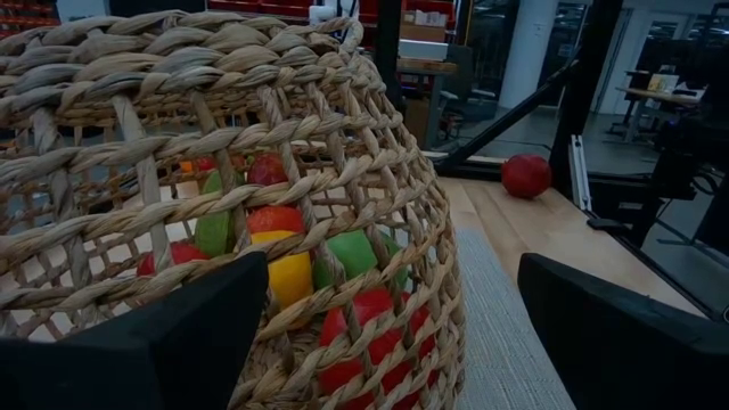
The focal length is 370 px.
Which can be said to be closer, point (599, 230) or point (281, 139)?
point (281, 139)

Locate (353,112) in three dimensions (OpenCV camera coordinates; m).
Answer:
(-0.005, -0.033, 0.126)

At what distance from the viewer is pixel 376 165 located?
12.3 centimetres

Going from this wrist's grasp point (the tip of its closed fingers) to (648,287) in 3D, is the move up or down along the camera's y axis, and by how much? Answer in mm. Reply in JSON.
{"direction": "down", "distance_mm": 76}

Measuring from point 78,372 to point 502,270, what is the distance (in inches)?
17.57

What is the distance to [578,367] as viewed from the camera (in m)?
0.083

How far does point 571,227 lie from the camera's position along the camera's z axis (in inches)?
22.78

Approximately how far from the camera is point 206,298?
73mm

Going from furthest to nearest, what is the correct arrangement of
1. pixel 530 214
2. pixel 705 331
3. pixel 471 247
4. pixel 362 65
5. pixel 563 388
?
pixel 530 214 → pixel 471 247 → pixel 563 388 → pixel 362 65 → pixel 705 331

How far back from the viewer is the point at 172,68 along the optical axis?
0.104 meters

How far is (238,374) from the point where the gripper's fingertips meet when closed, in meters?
0.051

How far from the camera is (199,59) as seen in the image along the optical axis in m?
0.106

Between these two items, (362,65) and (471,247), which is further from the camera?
(471,247)

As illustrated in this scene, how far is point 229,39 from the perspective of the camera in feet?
0.369

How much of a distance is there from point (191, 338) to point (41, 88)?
8.7 cm

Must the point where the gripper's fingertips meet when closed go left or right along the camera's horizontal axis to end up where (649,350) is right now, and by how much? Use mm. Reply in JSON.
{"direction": "right", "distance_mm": 40}

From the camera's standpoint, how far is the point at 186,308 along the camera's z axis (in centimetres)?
6.9

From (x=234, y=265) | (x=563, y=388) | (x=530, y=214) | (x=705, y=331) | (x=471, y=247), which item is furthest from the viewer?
(x=530, y=214)

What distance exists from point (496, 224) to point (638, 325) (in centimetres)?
51.1

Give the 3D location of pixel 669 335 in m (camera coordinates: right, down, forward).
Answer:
(0.051, 0.021, 0.062)

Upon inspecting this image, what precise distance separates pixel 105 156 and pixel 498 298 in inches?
14.68

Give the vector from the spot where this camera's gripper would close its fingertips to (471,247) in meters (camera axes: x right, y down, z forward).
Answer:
(0.125, 0.032, 0.374)

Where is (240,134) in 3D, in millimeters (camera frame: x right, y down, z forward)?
(-36, -21, 103)

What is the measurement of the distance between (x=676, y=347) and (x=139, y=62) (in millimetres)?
138

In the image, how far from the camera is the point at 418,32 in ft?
10.908

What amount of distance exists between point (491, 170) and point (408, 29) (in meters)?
3.000

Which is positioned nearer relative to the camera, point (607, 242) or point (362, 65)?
point (362, 65)
